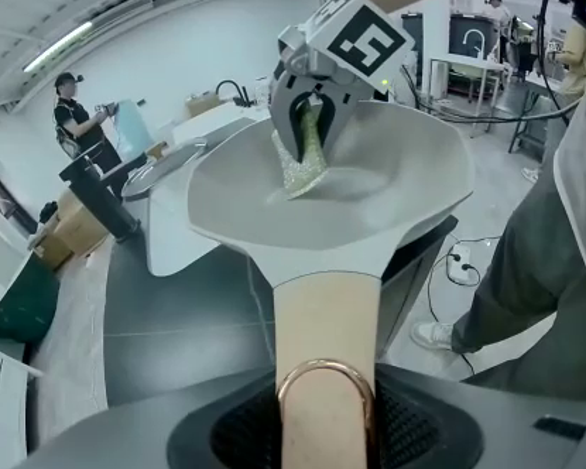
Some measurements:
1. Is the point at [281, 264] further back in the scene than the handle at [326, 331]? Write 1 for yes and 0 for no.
1
